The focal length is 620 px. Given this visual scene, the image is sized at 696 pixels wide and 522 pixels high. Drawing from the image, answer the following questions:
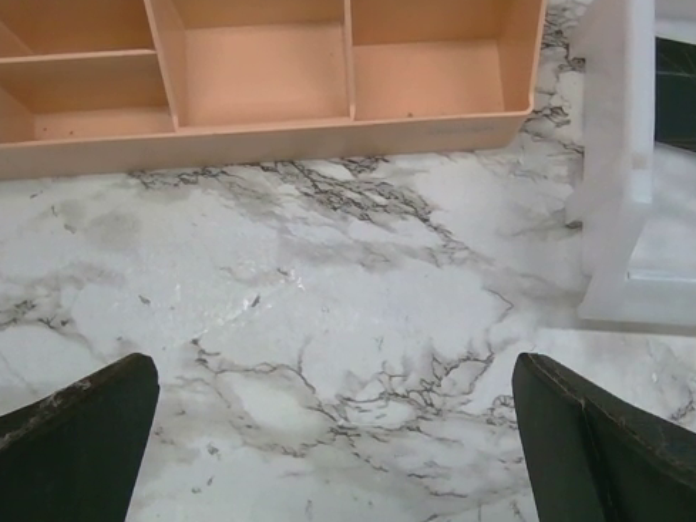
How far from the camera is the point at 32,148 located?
0.286 metres

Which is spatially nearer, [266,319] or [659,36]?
[266,319]

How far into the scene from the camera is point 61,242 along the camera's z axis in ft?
1.034

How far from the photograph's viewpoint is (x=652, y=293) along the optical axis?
0.265 meters

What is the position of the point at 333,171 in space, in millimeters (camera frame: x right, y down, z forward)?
(-7, -46, 320)

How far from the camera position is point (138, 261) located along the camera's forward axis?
1.026 ft

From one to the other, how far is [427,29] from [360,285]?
0.135m

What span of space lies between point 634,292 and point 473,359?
0.266 feet

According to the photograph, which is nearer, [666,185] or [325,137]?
[325,137]

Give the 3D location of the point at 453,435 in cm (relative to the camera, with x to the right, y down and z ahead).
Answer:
(5.1, 8.5, 29.4)

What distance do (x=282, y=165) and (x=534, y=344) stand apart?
0.157 meters

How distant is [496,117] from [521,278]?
3.19 inches

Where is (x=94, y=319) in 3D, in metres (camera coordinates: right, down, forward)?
(-0.125, 0.029, 0.308)

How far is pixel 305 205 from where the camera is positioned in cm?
31.7

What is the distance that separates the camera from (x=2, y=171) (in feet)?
1.013

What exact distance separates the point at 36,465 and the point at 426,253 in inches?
9.37

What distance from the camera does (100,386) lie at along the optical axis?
0.387 ft

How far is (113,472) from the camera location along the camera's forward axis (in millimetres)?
120

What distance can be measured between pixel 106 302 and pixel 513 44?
0.777ft

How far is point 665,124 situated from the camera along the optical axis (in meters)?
0.317

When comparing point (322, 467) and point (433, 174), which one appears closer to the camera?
point (322, 467)
